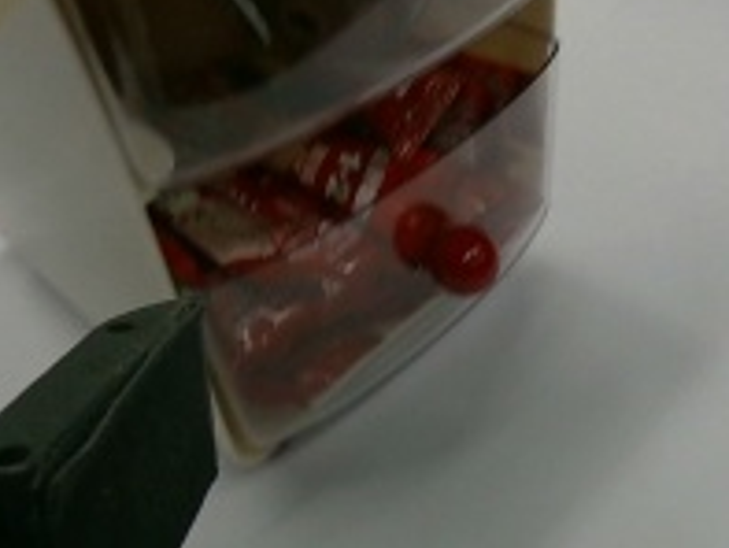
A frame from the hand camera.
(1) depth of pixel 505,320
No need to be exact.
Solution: I'd say 10 in.
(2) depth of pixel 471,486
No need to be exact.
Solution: I'd say 8 in.
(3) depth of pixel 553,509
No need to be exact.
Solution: I'd say 8 in.
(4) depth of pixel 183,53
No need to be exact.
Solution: I'd say 5 in.
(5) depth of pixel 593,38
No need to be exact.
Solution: I'd say 15 in.
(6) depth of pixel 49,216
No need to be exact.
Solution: I'd say 8 in.
